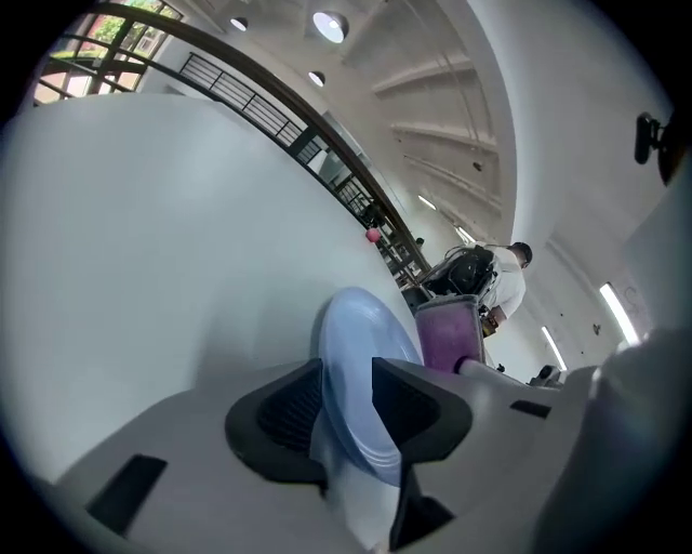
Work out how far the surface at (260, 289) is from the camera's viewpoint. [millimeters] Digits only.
138
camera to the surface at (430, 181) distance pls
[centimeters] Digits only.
473.6
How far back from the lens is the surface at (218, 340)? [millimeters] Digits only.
87
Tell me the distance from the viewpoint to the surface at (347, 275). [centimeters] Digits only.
32.3
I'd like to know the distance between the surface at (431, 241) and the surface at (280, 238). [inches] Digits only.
221.7
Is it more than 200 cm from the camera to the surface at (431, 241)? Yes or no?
Yes.
